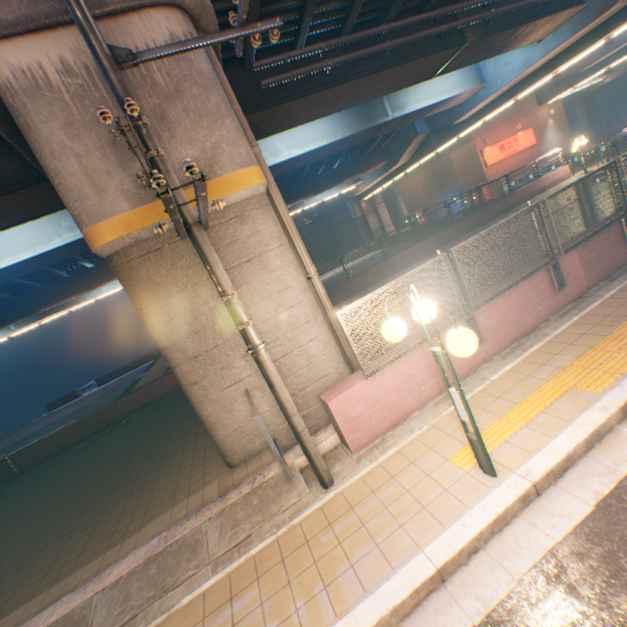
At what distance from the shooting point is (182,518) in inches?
206

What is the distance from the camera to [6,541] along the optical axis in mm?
7512

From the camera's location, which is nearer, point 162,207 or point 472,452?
point 472,452

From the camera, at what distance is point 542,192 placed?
20547mm

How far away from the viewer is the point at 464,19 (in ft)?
39.7

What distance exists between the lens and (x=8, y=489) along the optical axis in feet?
38.0

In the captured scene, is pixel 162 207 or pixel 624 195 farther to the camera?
pixel 624 195

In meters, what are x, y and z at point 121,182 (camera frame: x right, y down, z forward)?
(-3.15, -2.15, 5.16)

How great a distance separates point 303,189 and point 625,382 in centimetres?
2659

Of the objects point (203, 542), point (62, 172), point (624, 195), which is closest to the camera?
point (203, 542)

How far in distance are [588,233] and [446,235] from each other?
1201cm

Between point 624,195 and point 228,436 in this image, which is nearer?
point 228,436

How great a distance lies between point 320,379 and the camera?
6.44 m

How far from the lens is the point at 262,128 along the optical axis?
36.3 feet

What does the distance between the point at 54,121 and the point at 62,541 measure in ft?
25.5

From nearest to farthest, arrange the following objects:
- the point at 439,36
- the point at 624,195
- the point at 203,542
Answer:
the point at 203,542 < the point at 624,195 < the point at 439,36

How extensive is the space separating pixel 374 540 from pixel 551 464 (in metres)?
2.13

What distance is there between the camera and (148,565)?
4520mm

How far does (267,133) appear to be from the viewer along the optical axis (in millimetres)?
11680

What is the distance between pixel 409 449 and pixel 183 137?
6.29m

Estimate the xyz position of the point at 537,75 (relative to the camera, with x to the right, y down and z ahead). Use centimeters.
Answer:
(1273, -1351, 1783)

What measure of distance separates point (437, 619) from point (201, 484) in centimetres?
456

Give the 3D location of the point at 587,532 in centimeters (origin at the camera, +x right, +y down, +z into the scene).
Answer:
(256, 205, 293)
